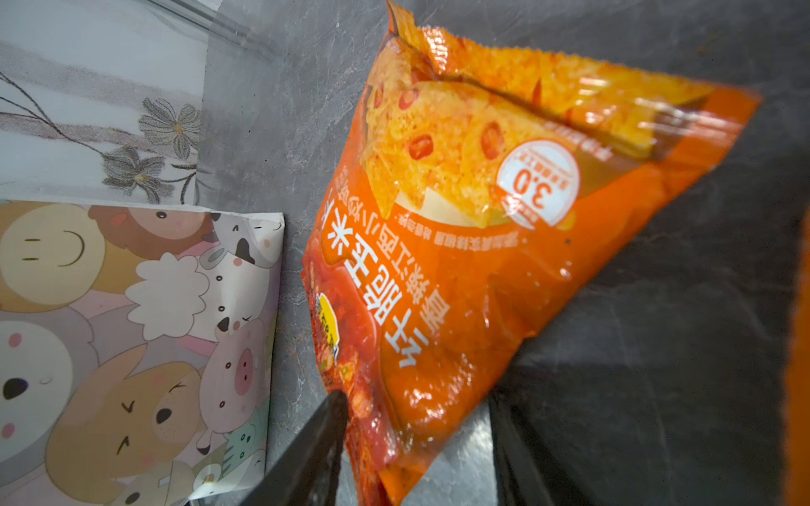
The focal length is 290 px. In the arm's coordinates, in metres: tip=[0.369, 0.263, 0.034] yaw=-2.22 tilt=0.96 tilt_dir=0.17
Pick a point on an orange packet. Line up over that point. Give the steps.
Orange packet: pixel (516, 157)
Where the gripper would land: (412, 406)
Error right in the image ~ 0.043 m
Error up in the image ~ 0.066 m
Image right, in the arm's axes = (cos(yaw), sin(yaw)) = (cos(-2.22), sin(-2.22)) = (-0.605, -0.797)
Image up, in the arm's axes = (-sin(yaw), cos(yaw)) = (0.797, -0.605)
Move = error right * image right + error up * image up = 0.043 * (-0.605, -0.797) + 0.066 * (0.797, -0.605) = (0.027, -0.074) m
Target = tip + move = (0.369, 0.263) + (0.027, -0.074) = (0.396, 0.189) m
Length of the move = sqrt(0.027**2 + (-0.074)**2) = 0.079 m
Lined up to begin with (within 0.02 m)? 0.079 >= 0.02, so no
